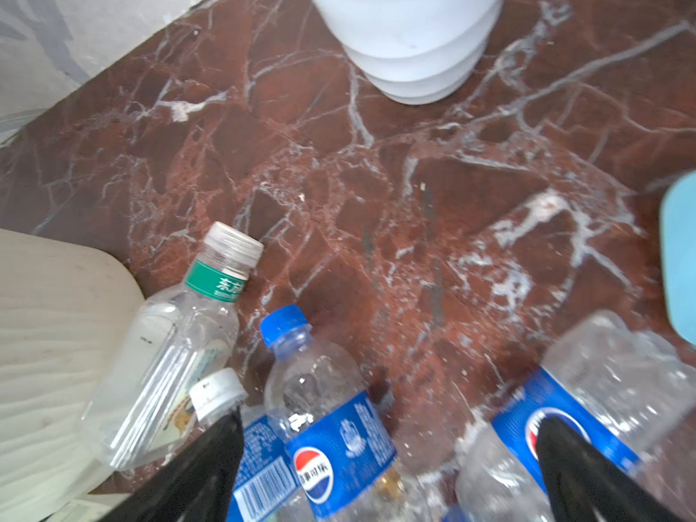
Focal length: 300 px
- With respect to the picture, does the blue Pepsi bottle at pixel (357, 482) head down or up to reach the white flowerpot at pixel (412, 38)?
a) down
b) up
- b)
- If only the gripper can move, must it move right to line up with the blue Pepsi bottle at pixel (357, 482)?
a) No
b) Yes
- a)
- Assume the gripper stays where it is. Does the white flowerpot at pixel (412, 38) need to move right to align with it?
a) No
b) Yes
- a)
- Is 5 cm forward too far, in the sense that the gripper's fingertips would go past the blue Pepsi bottle at pixel (357, 482)?
a) No
b) Yes
- b)
